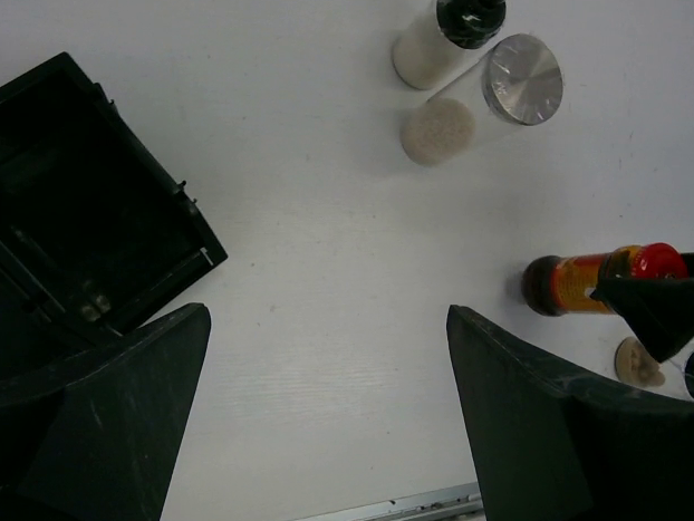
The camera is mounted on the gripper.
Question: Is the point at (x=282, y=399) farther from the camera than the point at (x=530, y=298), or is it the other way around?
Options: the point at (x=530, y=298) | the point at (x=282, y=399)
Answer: the point at (x=530, y=298)

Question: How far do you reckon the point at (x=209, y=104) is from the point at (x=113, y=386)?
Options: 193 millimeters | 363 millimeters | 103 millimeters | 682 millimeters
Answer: 363 millimeters

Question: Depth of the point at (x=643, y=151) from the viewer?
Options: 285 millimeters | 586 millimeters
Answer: 586 millimeters

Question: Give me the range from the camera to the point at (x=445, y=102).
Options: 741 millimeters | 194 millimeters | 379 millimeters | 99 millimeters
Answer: 379 millimeters

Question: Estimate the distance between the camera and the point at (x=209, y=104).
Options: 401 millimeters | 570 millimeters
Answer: 401 millimeters

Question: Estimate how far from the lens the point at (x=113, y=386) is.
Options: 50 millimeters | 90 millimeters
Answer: 90 millimeters

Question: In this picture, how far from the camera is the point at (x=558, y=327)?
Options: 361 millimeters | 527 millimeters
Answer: 527 millimeters

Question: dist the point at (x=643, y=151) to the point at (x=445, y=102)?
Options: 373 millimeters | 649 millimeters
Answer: 373 millimeters

